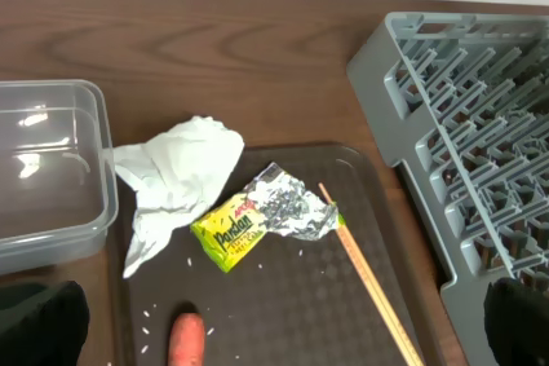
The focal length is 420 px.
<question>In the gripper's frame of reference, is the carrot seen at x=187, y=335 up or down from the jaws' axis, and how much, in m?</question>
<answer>Down by 0.217 metres</answer>
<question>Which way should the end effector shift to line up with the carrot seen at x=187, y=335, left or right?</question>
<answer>Left</answer>
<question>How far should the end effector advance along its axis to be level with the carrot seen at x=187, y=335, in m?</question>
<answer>0.175 metres</answer>
